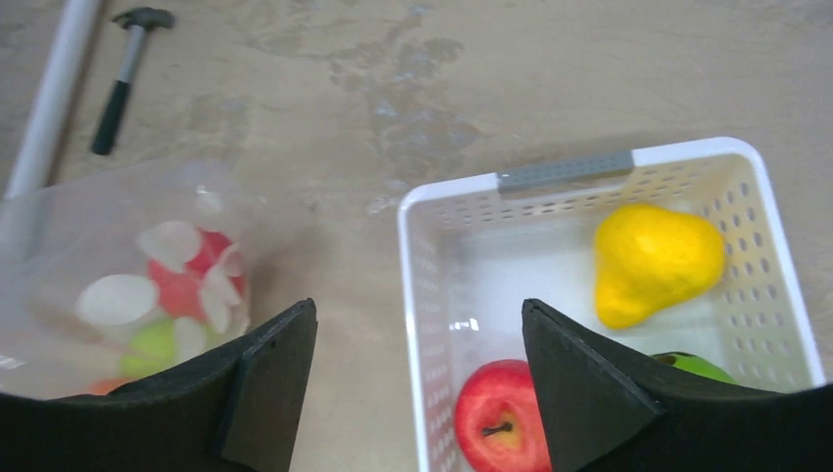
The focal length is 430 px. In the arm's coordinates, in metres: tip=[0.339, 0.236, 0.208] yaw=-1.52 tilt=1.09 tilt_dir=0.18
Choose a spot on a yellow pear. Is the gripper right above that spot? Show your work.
Yellow pear: pixel (654, 261)
Where the gripper would land: (480, 339)
Offset right in the image ≈ 0.111 m
Offset up in the image ≈ 0.040 m
Image right, in the arm's axes = (cos(yaw), sin(yaw)) = (cos(-1.52), sin(-1.52)) = (0.051, -0.999)
Image up, in the arm's axes = (-sin(yaw), cos(yaw)) = (0.999, 0.051)
Move = offset right · image right + offset up · image up = 0.111 · (0.051, -0.999) + 0.040 · (0.999, 0.051) = (0.046, -0.109) m
Target = tip + move = (0.339, 0.236) + (0.046, -0.109) = (0.385, 0.127) m
Length of the move = √(0.046² + (-0.109)²) = 0.118 m
Lined up (within 0.02 m)? 0.118 ≥ 0.02, so no
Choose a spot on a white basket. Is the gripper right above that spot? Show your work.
White basket: pixel (432, 192)
Where the gripper would land: (480, 339)
Offset right in the image ≈ -0.017 m
Offset up in the image ≈ 0.087 m
Image right, in the arm's axes = (cos(yaw), sin(yaw)) = (cos(-1.52), sin(-1.52)) = (0.051, -0.999)
Image up, in the arm's axes = (-sin(yaw), cos(yaw)) = (0.999, 0.051)
Move = offset right · image right + offset up · image up = -0.017 · (0.051, -0.999) + 0.087 · (0.999, 0.051) = (0.086, 0.021) m
Target = tip + move = (0.339, 0.236) + (0.086, 0.021) = (0.425, 0.257) m
Length of the move = √(0.086² + 0.021²) = 0.089 m
Lined up (within 0.02 m)? 0.089 ≥ 0.02, so no
